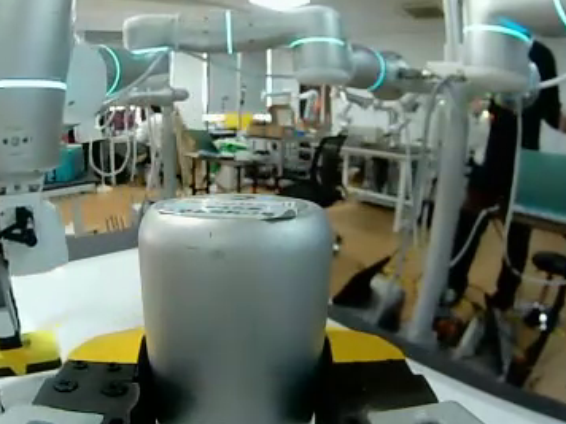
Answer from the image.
Q: Based on this photo, what's the distance between pixel (53, 11) and pixel (495, 107)? [centimeters]
A: 109.4
Q: From where the camera stands, is pixel (457, 91) or pixel (72, 178) closer?
A: pixel (457, 91)
Q: Find which of pixel (417, 46) and pixel (482, 59) lies farther from the camera.
A: pixel (417, 46)
